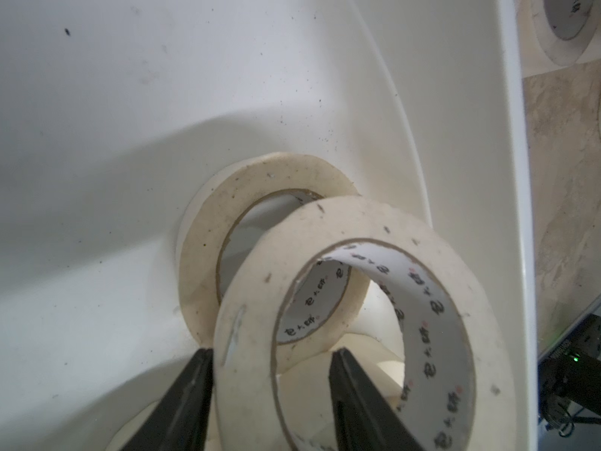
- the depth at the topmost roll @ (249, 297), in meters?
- 0.079 m
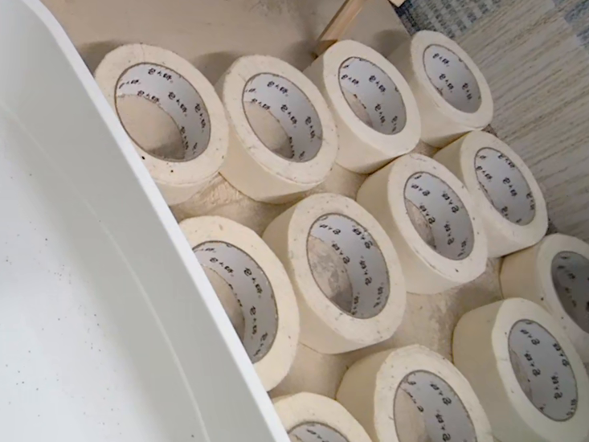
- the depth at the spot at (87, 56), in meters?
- 0.407 m
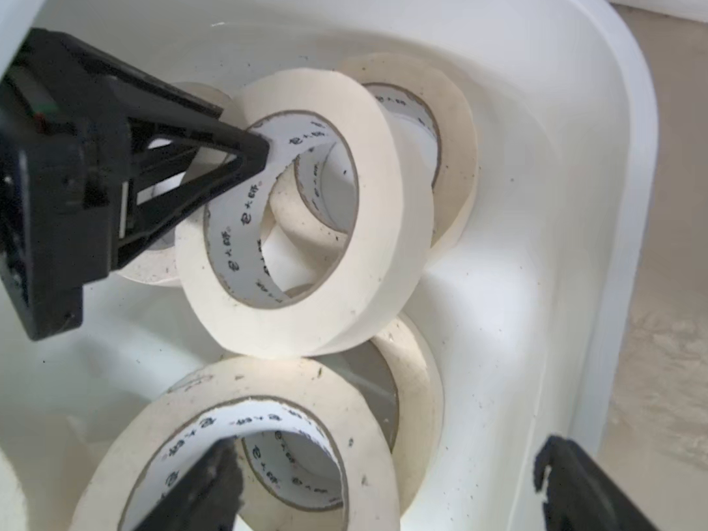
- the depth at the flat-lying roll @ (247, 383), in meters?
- 0.188 m
